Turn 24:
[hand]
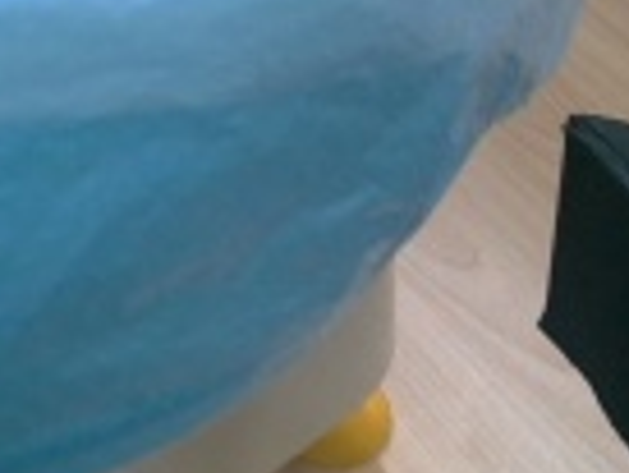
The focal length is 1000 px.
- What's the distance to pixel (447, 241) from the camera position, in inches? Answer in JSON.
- {"value_in": 14.7}
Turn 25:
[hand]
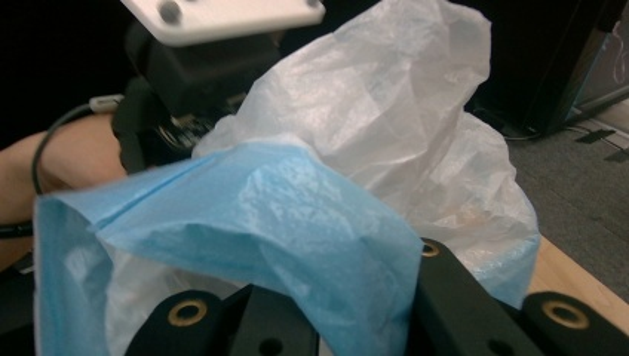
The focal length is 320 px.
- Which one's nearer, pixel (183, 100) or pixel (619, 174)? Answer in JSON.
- {"value": "pixel (183, 100)"}
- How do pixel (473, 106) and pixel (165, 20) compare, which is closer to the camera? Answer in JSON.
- {"value": "pixel (165, 20)"}
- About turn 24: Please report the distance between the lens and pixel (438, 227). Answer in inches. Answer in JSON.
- {"value_in": 14.9}
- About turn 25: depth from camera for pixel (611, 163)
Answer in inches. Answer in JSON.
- {"value_in": 52.8}
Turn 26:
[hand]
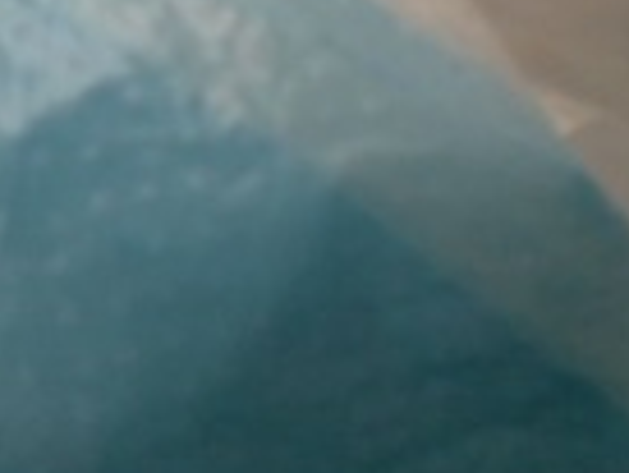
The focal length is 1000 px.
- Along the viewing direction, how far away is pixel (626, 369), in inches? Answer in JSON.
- {"value_in": 3.0}
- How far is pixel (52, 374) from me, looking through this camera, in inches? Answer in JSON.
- {"value_in": 2.6}
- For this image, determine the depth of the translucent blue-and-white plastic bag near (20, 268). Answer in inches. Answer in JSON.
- {"value_in": 2.5}
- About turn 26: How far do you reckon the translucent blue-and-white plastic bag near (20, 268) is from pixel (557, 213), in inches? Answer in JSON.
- {"value_in": 1.5}
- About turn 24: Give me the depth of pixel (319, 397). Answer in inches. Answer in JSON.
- {"value_in": 10.0}
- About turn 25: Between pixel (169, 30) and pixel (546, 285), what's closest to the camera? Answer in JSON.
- {"value": "pixel (169, 30)"}
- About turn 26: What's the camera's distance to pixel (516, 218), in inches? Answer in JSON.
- {"value_in": 2.8}
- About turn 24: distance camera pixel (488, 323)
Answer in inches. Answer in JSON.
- {"value_in": 14.0}
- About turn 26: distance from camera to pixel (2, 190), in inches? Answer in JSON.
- {"value_in": 2.5}
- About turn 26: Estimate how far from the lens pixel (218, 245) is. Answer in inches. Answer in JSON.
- {"value_in": 2.6}
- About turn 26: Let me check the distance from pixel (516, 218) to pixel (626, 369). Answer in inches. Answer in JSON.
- {"value_in": 0.6}
